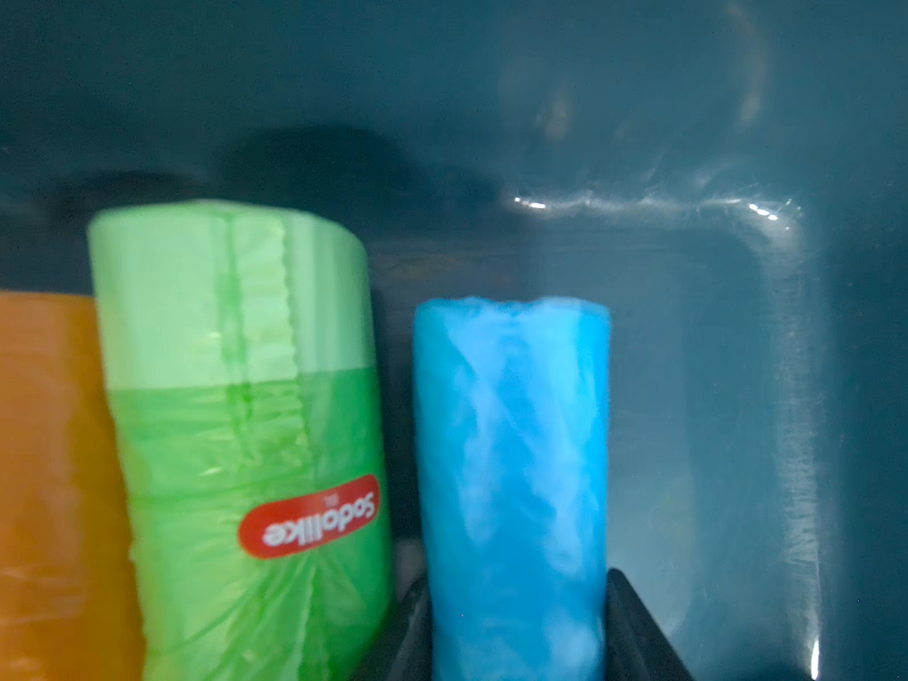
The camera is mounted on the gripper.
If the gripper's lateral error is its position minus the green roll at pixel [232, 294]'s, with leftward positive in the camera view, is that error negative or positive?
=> negative
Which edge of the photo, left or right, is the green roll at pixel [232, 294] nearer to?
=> left
